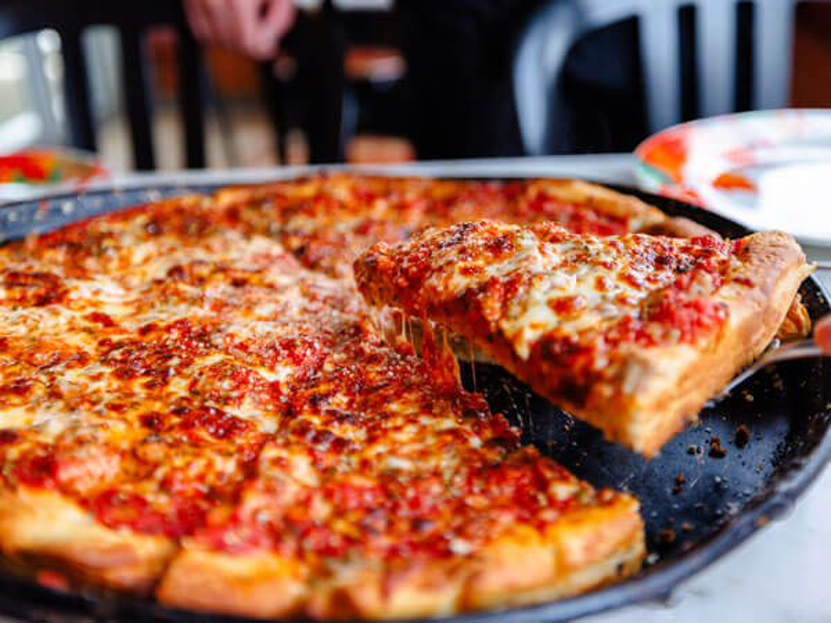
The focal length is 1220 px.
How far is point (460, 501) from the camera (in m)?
0.368
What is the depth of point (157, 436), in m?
0.390
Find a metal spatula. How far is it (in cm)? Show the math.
Pixel: (777, 357)
Edges: (723, 391), (816, 344)
Apparent span = sqrt((816 - 723)**2 + (391 - 344)**2) = 104 px
True span ~ 3.2 cm
Depth = focal length * true span / apparent span = 1220 * 3.2 / 104 = 37.5 cm
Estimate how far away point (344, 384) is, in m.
0.438
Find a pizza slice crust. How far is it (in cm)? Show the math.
Pixel: (423, 583)
Edges: (161, 600), (643, 550)
Apparent span = sqrt((643 - 161)**2 + (600 - 550)**2) = 485 px
True span ~ 13.1 cm
Depth = focal length * true span / apparent span = 1220 * 13.1 / 485 = 33.0 cm
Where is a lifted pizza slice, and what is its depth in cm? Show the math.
Pixel: (600, 312)
Edges: (359, 278), (774, 332)
Apparent span = sqrt((774 - 359)**2 + (332 - 278)**2) = 418 px
True span ~ 13.9 cm
Depth = focal length * true span / apparent span = 1220 * 13.9 / 418 = 40.6 cm
